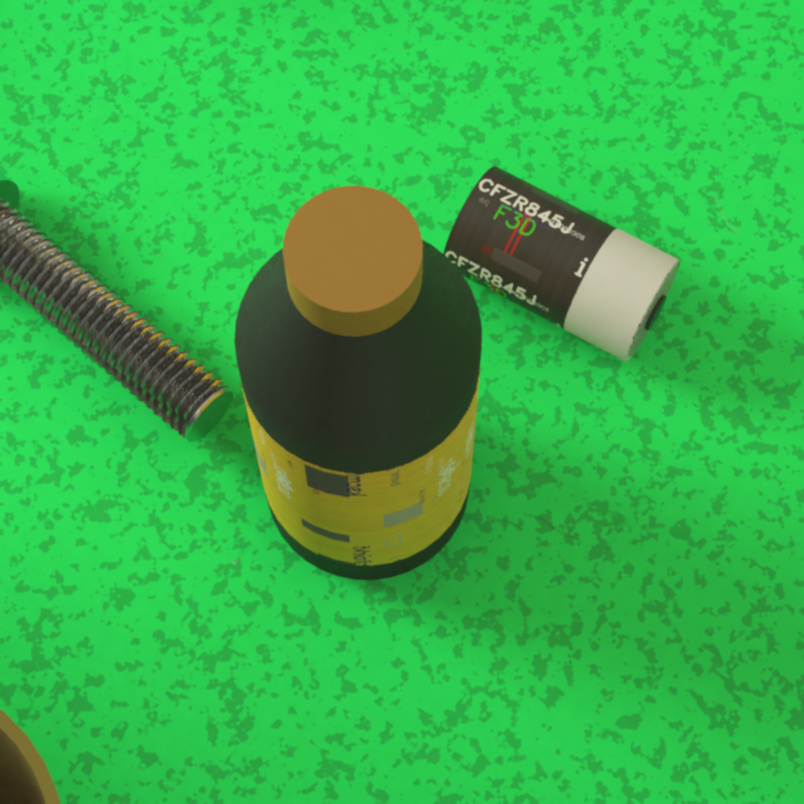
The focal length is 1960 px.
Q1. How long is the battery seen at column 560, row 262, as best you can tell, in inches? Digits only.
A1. 2.5

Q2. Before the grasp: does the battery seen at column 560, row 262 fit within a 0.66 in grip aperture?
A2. no

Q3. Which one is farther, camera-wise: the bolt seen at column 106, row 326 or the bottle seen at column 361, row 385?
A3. bolt

